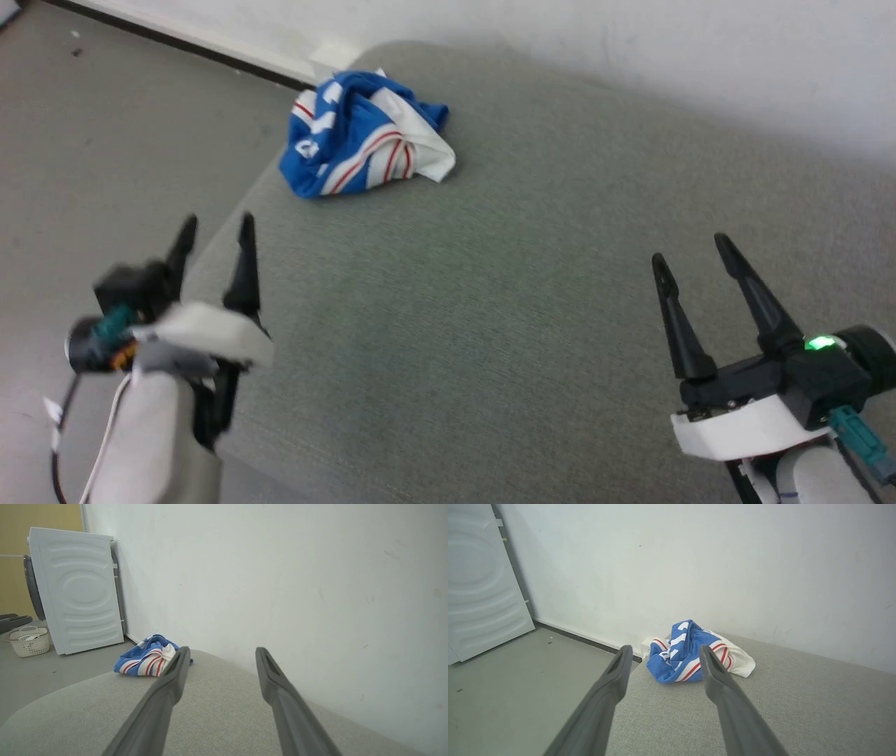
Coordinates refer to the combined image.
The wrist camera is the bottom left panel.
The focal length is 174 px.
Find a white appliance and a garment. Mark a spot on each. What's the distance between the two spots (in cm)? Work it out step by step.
White appliance: at (80, 591), depth ≈ 129.6 cm
Garment: at (147, 657), depth ≈ 42.9 cm
Offset in the image plane ≈ 96.2 cm
Depth offset = 129.6 - 42.9 = 86.7 cm
Total distance = √(offset in the image plane² + depth offset²) = √(96.2² + 86.7²) = 129.5 cm
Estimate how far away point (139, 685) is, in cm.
40.0
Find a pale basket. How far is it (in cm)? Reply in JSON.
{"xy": [30, 642], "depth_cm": 134.2}
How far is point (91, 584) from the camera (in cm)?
132.9
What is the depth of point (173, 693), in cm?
8.4
